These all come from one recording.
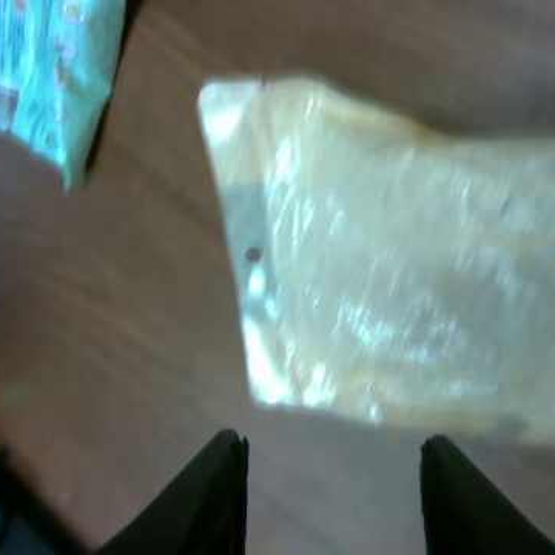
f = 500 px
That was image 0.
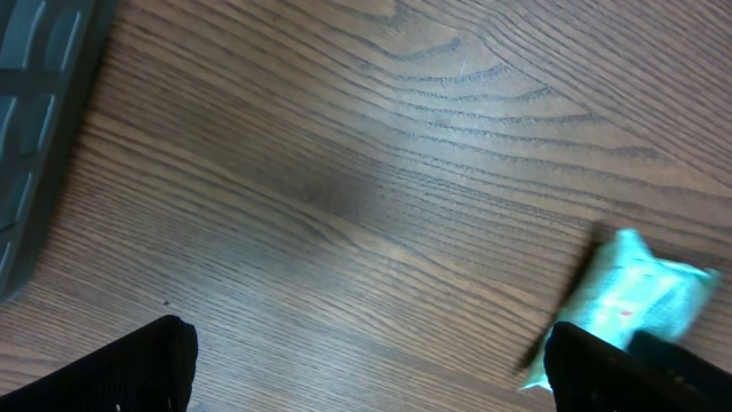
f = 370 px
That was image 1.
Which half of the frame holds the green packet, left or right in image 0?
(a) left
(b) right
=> (a)
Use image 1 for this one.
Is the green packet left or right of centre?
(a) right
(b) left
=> (a)
